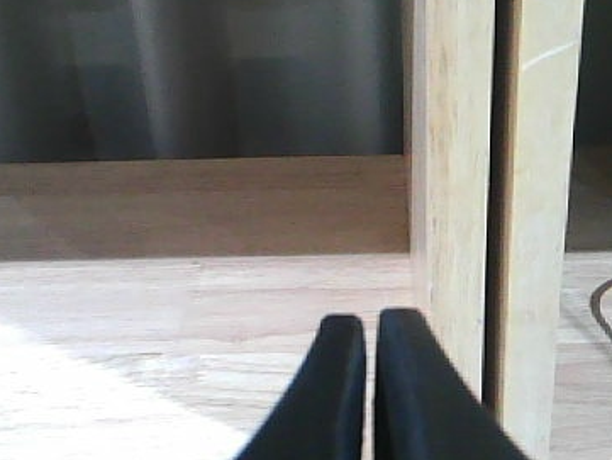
<question>Find the depth of the spot at pixel (607, 377).</question>
<answer>approximately 14 inches</answer>
<question>Find the depth of the spot at pixel (468, 325).</question>
<answer>approximately 10 inches</answer>
<question>Find the depth of the spot at pixel (424, 413).</question>
<answer>approximately 3 inches</answer>
<question>Find the depth of the spot at pixel (151, 21).</question>
<answer>approximately 23 inches</answer>
<question>Find the depth of the spot at pixel (451, 153).</question>
<answer>approximately 9 inches</answer>
<question>Find the depth of the spot at pixel (112, 7).</question>
<answer>approximately 24 inches</answer>
<question>Looking at this photo, what's the depth of the spot at pixel (516, 241)?</question>
<answer>approximately 10 inches</answer>
